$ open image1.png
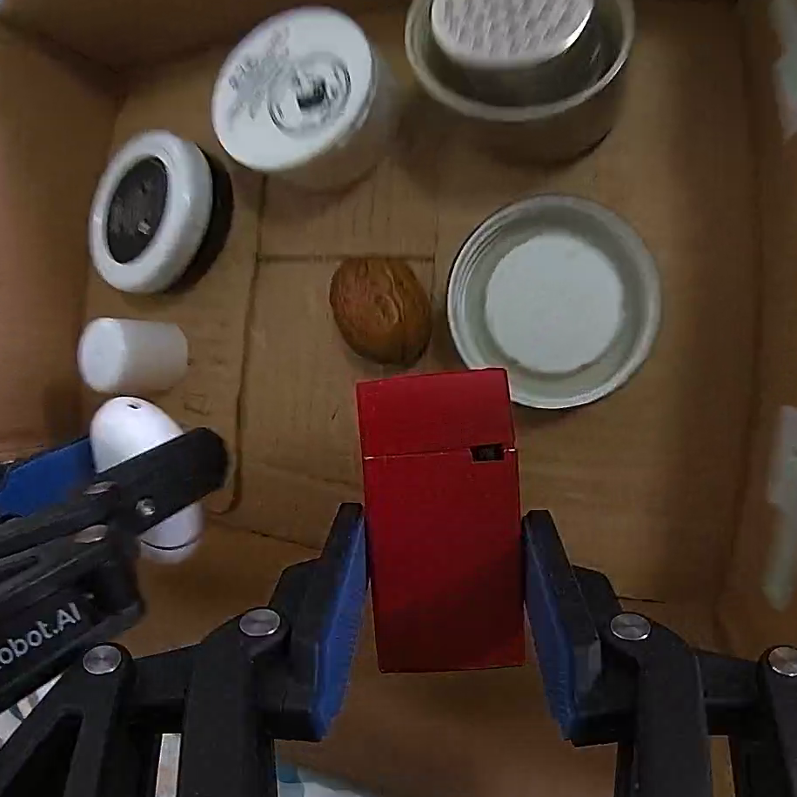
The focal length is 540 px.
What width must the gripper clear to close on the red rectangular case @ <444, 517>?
~3.4 cm

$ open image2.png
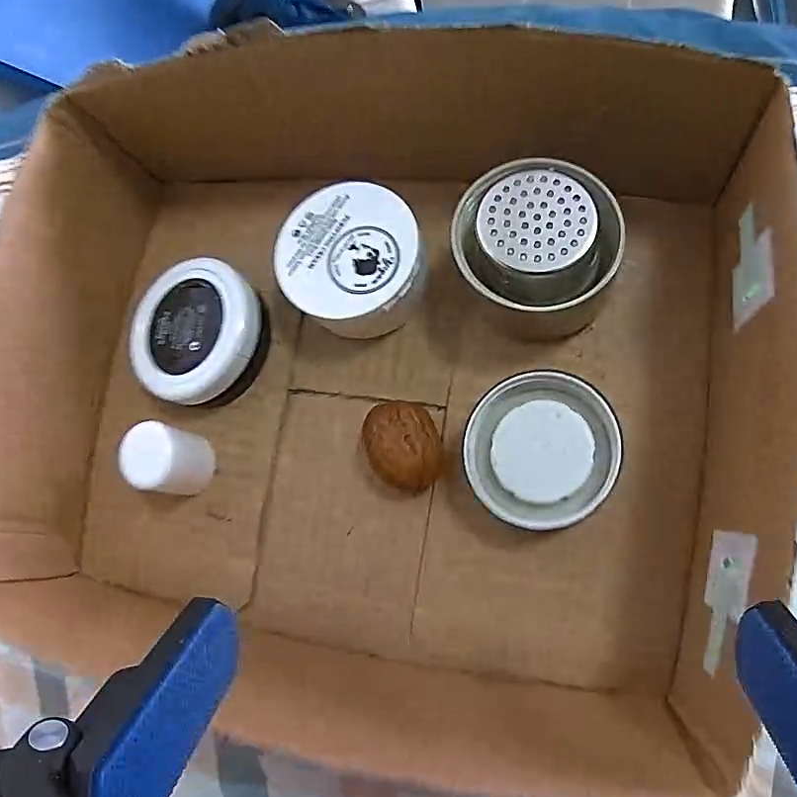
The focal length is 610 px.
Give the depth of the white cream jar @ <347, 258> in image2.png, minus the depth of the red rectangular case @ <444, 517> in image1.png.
13.9 cm

